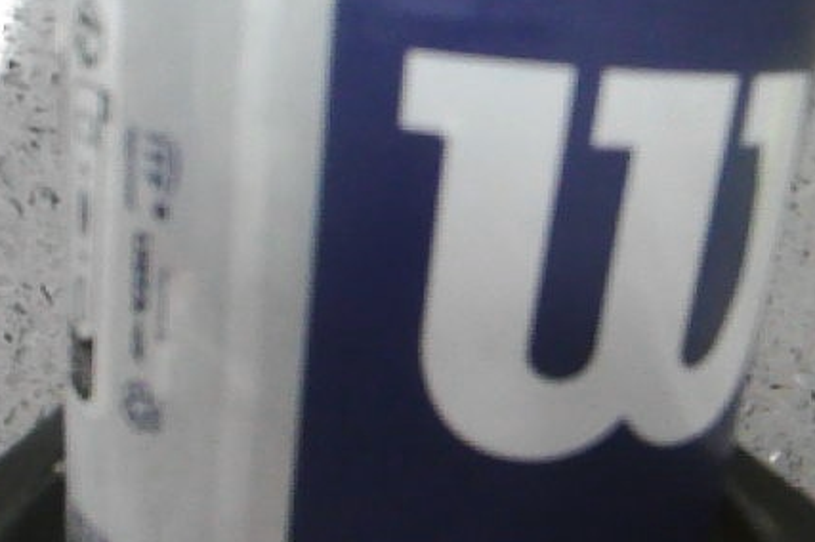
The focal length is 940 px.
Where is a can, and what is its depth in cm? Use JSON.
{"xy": [441, 50], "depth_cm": 6.0}
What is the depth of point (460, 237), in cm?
6.3
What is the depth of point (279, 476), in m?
0.068
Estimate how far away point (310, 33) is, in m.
0.060
